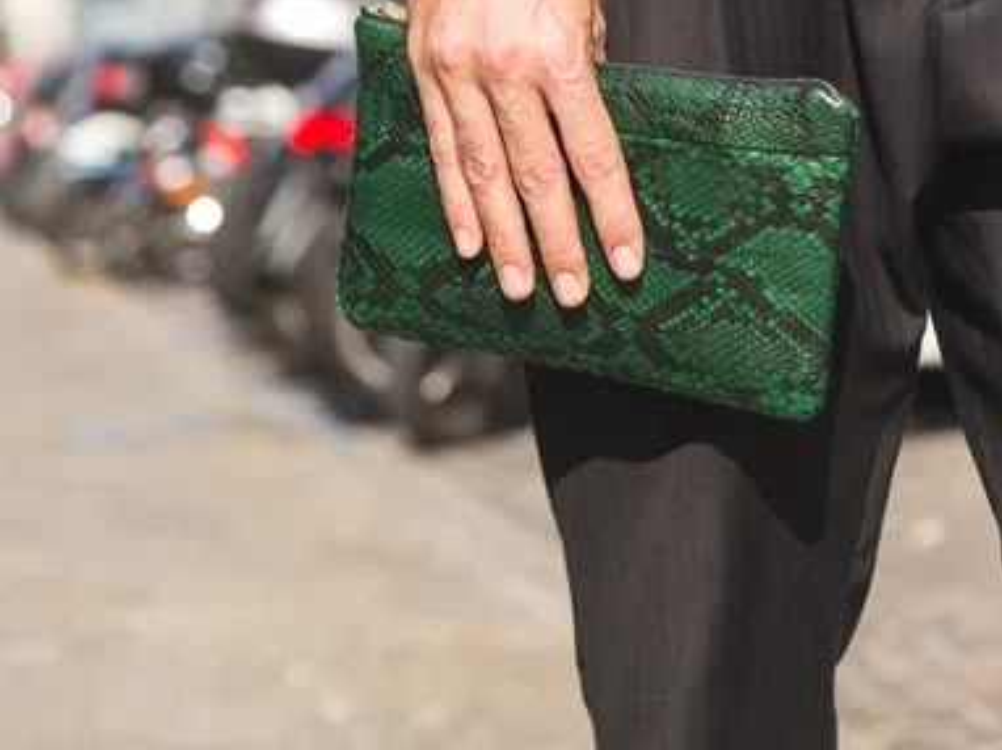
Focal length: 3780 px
Measured along its longest side, the green snakeskin clutch bag is about 0.22 metres.
The object referred to as the bag zipper is roughly 0.22 metres long.
The estimated depth of the bag zipper from the camera is 1.62 metres.
